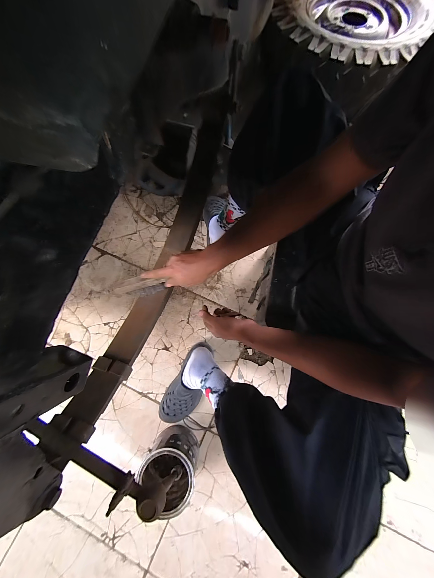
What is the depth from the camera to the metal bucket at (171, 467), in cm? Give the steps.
Opposite edges: (173, 424), (160, 520)
Physical size across the view ≈ 28.7 cm
Size in the image = √((173 - 160)² + (520 - 424)²) = 97 px
Focal length ≈ 200 px
Depth = focal length × physical size / size in the image = 200 × 28.7 / 97 = 59.2 cm
